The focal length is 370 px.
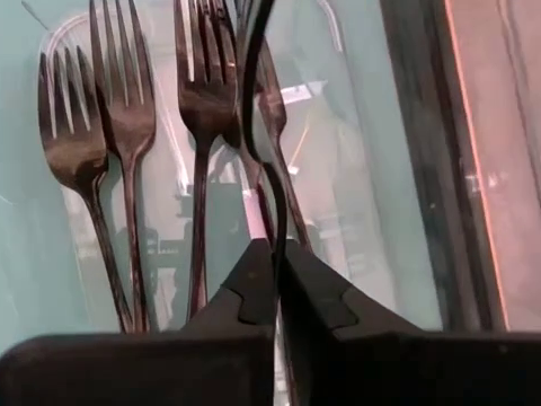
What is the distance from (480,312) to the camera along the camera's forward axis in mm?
187

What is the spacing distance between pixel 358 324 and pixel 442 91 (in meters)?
0.161

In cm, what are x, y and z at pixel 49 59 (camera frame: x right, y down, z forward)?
(-10.4, -6.8, 16.3)

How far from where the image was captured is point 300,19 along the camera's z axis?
188 millimetres

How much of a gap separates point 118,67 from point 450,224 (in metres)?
0.177

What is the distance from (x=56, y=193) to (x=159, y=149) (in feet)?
0.176

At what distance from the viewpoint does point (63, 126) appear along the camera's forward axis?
154mm

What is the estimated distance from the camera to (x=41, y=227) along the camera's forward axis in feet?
0.543

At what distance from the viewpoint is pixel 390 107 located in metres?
0.193

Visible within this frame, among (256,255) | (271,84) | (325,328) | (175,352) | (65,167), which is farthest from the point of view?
(271,84)

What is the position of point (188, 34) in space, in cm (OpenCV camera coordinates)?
(-3.6, -7.3, 15.7)

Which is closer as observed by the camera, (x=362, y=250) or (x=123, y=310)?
(x=123, y=310)

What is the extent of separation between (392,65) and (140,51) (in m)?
0.125

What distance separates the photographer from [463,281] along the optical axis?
7.50 inches

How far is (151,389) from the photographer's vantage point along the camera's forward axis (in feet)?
0.118

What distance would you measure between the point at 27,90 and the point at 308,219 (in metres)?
0.149

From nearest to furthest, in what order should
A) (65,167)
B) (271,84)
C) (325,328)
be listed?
(325,328) → (65,167) → (271,84)

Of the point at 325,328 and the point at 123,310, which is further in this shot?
the point at 123,310

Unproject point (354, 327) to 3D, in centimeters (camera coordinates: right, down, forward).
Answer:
(1.4, 2.1, 6.2)

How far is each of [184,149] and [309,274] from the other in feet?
0.359

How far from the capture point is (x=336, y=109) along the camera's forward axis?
0.622 feet

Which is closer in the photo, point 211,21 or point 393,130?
point 211,21

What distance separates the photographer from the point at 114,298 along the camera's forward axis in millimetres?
160
